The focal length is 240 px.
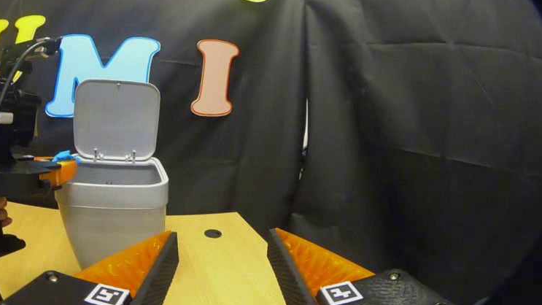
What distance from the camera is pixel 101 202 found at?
10.16 inches

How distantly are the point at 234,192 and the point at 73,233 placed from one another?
70.2 centimetres

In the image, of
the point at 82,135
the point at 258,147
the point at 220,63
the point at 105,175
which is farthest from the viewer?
the point at 258,147

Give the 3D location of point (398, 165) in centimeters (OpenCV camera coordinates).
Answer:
(39.1, 5.3, 62.5)

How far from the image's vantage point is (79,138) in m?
0.375

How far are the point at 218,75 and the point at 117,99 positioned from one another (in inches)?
16.83

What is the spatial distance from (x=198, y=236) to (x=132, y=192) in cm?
36.9

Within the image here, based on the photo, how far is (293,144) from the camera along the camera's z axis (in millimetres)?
899

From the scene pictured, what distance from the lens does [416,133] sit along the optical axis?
57.5 centimetres

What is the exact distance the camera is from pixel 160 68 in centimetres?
62.1

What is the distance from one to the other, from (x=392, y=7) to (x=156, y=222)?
907 millimetres

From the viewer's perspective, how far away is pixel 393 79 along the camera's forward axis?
0.600 m

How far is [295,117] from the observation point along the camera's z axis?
879 mm

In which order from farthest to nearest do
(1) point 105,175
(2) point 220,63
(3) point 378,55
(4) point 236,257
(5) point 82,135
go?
(2) point 220,63 → (3) point 378,55 → (4) point 236,257 → (1) point 105,175 → (5) point 82,135

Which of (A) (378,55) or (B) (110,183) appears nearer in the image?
(B) (110,183)

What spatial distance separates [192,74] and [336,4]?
625mm

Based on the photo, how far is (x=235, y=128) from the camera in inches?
33.85

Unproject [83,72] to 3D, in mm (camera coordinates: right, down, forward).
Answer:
(-545, -266, 477)

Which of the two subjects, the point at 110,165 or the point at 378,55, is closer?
the point at 110,165

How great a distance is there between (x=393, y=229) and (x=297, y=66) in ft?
2.450

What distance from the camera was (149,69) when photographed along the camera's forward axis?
1.958ft

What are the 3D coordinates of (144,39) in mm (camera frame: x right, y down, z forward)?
(-382, -405, 565)

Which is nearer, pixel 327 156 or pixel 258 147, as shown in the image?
pixel 327 156
